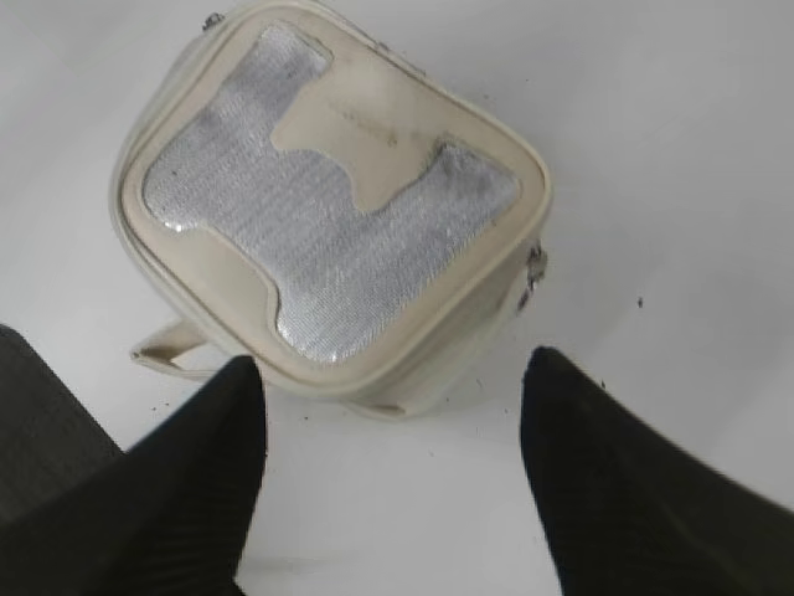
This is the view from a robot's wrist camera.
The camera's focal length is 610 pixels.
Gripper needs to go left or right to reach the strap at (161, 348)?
Left

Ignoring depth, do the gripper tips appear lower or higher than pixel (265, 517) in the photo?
Higher

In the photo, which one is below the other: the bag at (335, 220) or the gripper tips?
The gripper tips

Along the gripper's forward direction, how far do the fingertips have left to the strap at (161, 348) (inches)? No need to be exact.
Around 10in

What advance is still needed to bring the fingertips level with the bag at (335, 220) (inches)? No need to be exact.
Around 5in

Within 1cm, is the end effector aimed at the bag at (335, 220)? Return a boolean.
False

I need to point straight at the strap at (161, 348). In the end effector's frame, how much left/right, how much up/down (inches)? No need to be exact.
Left: 6in, down: 5in

